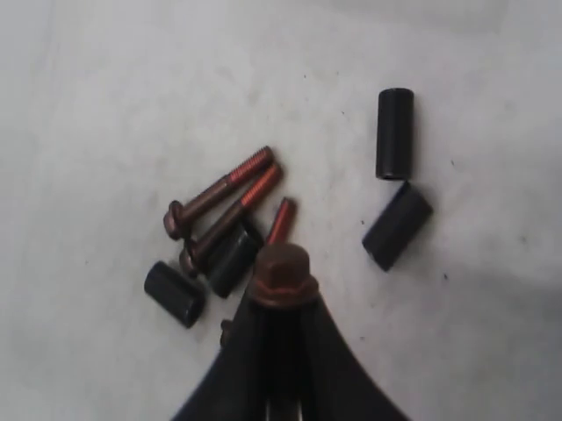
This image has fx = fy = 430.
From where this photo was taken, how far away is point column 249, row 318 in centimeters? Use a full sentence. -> The distance from the camera to point column 249, row 318 is 10.0 cm.
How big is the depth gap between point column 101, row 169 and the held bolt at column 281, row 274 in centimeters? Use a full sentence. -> The depth gap between the held bolt at column 281, row 274 and the farther point column 101, row 169 is 15.9 cm.
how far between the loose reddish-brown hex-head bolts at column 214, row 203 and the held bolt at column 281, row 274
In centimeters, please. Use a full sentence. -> distance from the loose reddish-brown hex-head bolts at column 214, row 203 to the held bolt at column 281, row 274 is roughly 13.8 cm
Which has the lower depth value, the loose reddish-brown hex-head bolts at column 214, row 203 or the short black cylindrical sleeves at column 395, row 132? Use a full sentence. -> Of the two, the loose reddish-brown hex-head bolts at column 214, row 203 and the short black cylindrical sleeves at column 395, row 132, the one nearest the camera is the short black cylindrical sleeves.
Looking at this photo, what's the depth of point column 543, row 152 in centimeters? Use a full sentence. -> Looking through the camera, point column 543, row 152 is about 19.7 cm away.
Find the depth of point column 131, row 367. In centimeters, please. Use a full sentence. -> The estimated depth of point column 131, row 367 from the camera is 25.2 cm.
